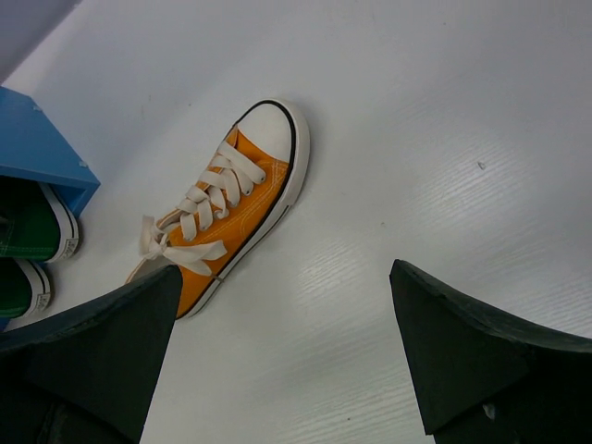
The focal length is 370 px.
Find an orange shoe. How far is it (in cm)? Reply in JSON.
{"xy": [250, 185], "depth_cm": 31.7}
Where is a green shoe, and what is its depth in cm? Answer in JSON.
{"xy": [38, 226], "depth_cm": 40.5}
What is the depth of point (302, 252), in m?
0.342
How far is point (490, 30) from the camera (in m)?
0.294
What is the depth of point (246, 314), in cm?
36.0
